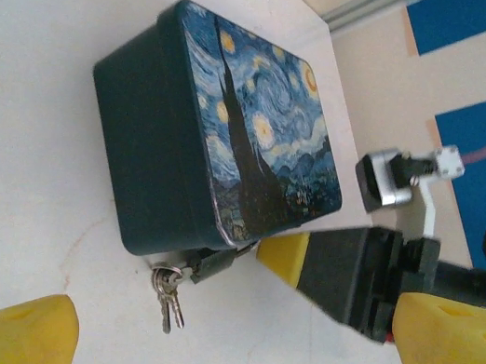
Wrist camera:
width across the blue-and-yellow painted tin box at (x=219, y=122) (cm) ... 12.6
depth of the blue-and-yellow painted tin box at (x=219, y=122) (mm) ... 184
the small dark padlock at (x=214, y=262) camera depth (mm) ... 246
